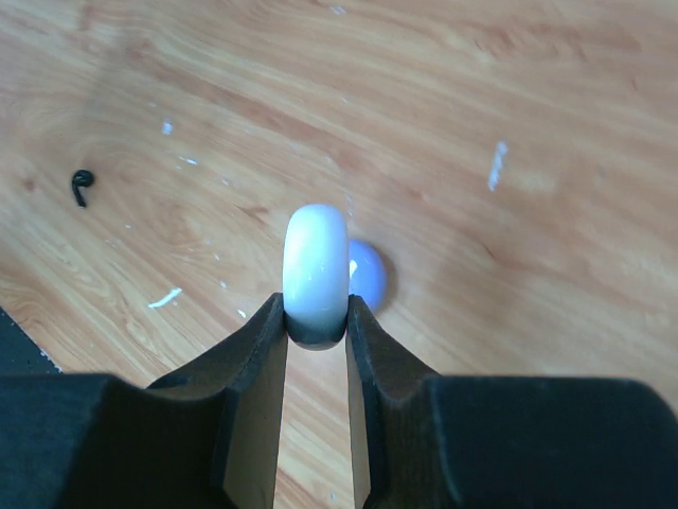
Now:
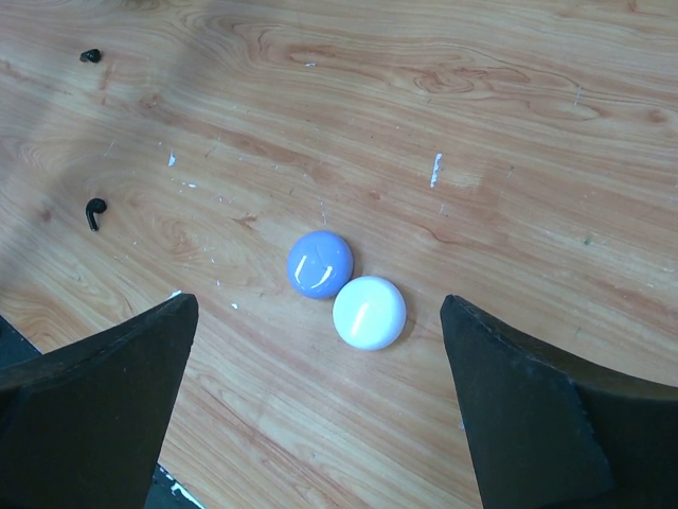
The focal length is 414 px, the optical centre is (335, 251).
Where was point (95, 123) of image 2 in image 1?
[78, 74]
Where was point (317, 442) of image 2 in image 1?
[336, 482]
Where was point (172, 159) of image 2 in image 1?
[167, 126]
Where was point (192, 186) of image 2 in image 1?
[191, 162]
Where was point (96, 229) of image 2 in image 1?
[84, 206]
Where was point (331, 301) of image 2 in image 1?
hidden
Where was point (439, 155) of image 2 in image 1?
[502, 146]
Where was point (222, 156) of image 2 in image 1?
[227, 127]
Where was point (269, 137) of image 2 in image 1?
[284, 106]
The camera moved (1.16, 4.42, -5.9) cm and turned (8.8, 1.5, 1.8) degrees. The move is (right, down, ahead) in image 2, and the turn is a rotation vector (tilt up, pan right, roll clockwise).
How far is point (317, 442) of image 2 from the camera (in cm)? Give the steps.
Same point in image 1: (336, 482)
Lens distortion: small
Without the rotation = (336, 482) rotated by (-8.8, -1.5, -1.8) degrees = (334, 574)
Disparity in y = 574 - 442 = 132 px
Pixels from centre = 574 - 251 = 323 px
Depth = (focal length · move down - pixels from centre · move ahead) / disparity = (414 · 4.42 - 323 · (-5.9)) / 132 = (1829.88 - (-1905.7)) / 132 = 3735.58 / 132 = 28.3 cm
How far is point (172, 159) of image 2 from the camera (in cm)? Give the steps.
Same point in image 1: (167, 126)
Lens distortion: small
Without the rotation = (167, 126) rotated by (-8.8, -1.5, -1.8) degrees = (157, 197)
Disparity in y = 197 - 159 = 38 px
Pixels from centre = 197 - 251 = -54 px
Depth = (focal length · move down - pixels from centre · move ahead) / disparity = (414 · 4.42 - (-54) · (-5.9)) / 38 = (1829.88 - 318.6) / 38 = 1511.28 / 38 = 39.8 cm
